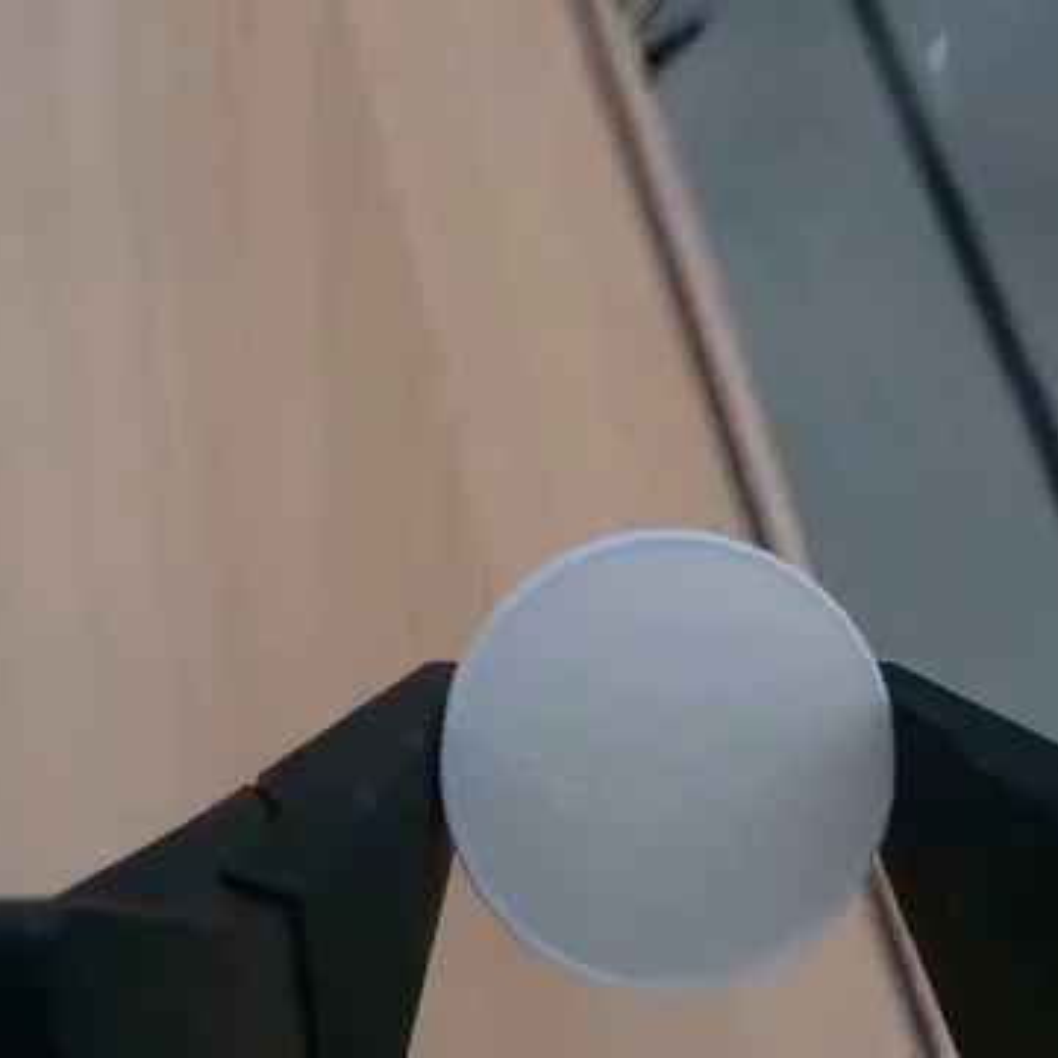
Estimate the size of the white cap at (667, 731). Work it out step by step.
True size ≈ 4.3 cm
Edges: (667, 533), (667, 985)
Size in the image = 985 − 533 = 452 px
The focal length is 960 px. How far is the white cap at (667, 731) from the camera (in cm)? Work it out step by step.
Depth = focal length × true size ÷ size in the image = 960 × 4.3 ÷ 452 = 9.1 cm
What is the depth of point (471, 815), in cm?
8.8
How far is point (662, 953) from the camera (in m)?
0.090
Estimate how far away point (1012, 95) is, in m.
1.652
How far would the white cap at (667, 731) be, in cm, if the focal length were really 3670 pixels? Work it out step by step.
Depth = focal length × true size ÷ size in the image = 3670 × 4.3 ÷ 452 = 34.9 cm
